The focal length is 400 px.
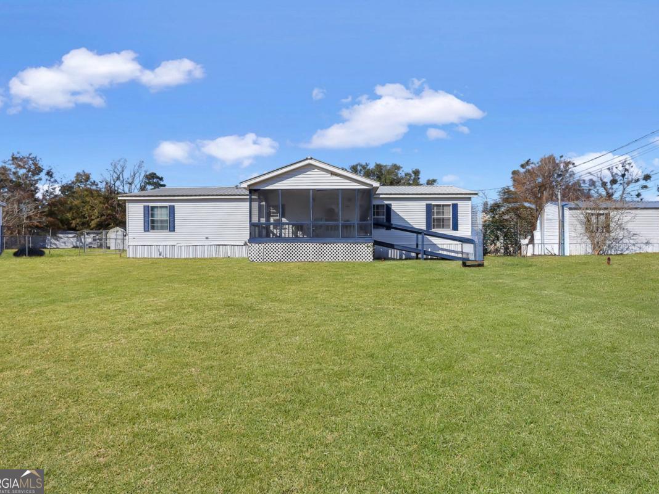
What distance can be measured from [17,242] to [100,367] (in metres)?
31.6

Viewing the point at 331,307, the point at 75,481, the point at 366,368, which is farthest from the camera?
the point at 331,307

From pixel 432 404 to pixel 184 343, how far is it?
3359 millimetres

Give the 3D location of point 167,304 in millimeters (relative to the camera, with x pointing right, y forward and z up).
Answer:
(-3106, 7803, -1107)

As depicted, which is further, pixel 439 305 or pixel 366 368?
pixel 439 305

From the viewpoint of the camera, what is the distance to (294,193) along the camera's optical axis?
62.8 feet

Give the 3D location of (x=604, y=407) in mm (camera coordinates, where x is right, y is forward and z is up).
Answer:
(2478, 3554, -1441)

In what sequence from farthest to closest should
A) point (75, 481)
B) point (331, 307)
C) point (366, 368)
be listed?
point (331, 307) > point (366, 368) > point (75, 481)

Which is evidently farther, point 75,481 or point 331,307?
point 331,307

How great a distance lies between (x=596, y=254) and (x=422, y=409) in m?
22.2

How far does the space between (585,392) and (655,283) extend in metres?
8.05

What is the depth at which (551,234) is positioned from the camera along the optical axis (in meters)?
24.8

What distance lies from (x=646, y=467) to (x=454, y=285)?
7.11m

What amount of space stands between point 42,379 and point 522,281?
10.0 meters

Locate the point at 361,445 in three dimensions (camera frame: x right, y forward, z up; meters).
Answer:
(0.24, 3.01, -1.49)

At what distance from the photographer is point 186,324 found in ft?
20.9

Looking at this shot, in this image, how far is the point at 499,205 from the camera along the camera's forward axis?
29062mm

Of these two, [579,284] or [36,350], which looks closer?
[36,350]

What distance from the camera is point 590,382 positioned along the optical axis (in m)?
4.08

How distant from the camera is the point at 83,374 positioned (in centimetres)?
441

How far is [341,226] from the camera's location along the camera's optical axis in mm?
17741

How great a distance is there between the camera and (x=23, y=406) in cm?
371

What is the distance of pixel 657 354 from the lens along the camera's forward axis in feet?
16.0
